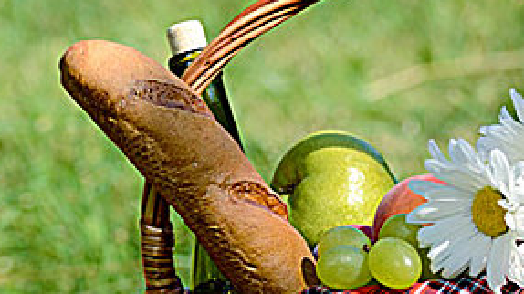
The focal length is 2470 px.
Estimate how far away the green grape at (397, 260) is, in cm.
140.6
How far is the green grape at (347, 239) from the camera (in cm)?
144.9
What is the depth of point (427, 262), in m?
1.432
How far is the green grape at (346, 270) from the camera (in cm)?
141.8
